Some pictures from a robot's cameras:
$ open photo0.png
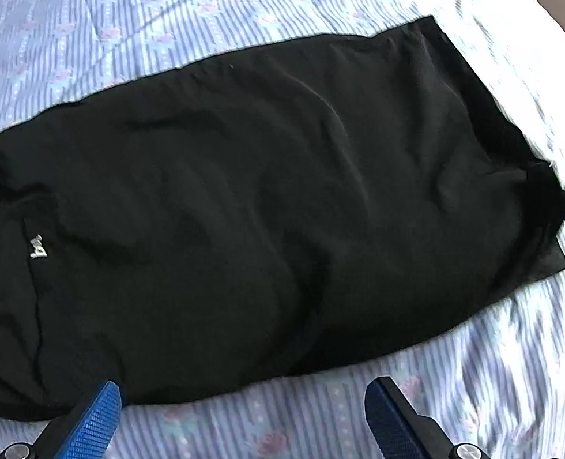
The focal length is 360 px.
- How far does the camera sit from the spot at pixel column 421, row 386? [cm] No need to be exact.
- 21 centimetres
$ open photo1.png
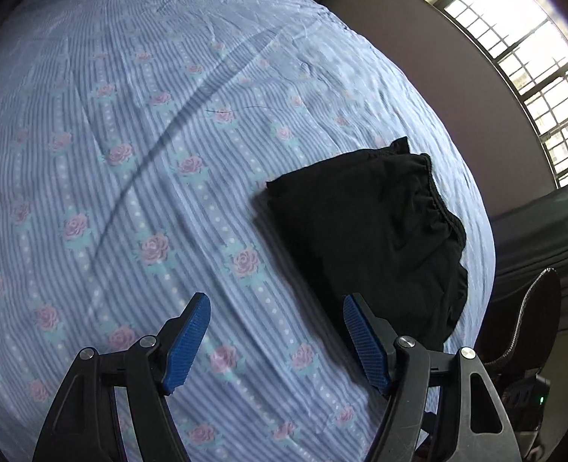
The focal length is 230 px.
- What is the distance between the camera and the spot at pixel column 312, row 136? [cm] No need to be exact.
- 26 centimetres
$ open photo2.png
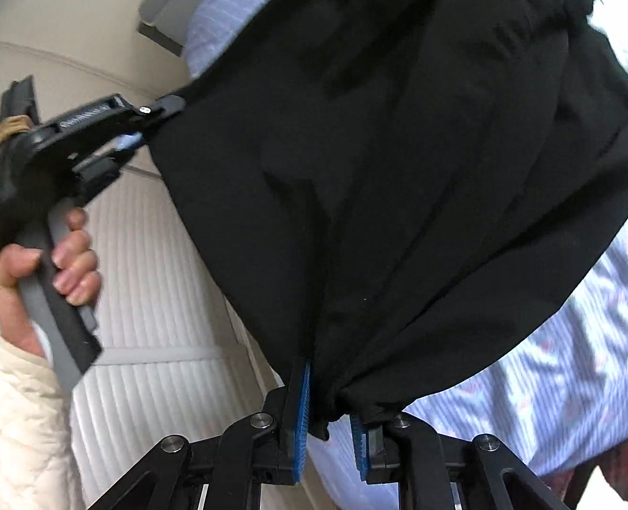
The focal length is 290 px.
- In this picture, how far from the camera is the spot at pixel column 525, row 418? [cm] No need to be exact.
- 22 centimetres
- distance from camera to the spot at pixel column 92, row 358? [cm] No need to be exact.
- 14 centimetres
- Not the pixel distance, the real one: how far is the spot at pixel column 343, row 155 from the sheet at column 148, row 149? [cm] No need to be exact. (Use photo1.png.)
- 20 centimetres
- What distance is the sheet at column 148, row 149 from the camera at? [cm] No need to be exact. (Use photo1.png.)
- 17 centimetres
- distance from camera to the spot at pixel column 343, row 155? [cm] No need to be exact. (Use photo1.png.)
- 24 centimetres
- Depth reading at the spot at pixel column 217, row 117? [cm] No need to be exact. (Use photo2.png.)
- 19 centimetres
